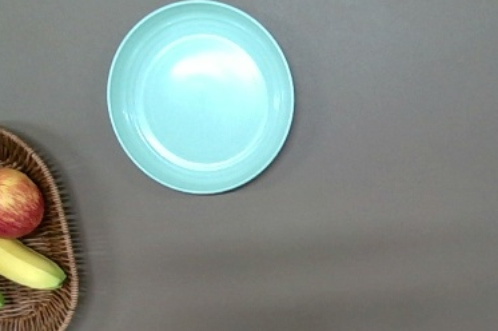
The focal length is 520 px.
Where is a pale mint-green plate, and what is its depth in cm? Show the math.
Position in the image: (202, 95)
Endpoints: (132, 29), (269, 165)
Apparent size = √((269 − 132)² + (165 − 29)²) = 193 px
Physical size ≈ 19.8 cm
Distance = focal length × physical size ÷ apparent size = 520 × 19.8 ÷ 193 = 53.3 cm
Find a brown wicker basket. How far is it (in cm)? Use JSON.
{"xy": [20, 324], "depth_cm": 61.8}
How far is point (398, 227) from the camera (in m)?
0.589
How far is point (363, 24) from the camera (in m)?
0.542
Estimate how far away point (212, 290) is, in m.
0.614
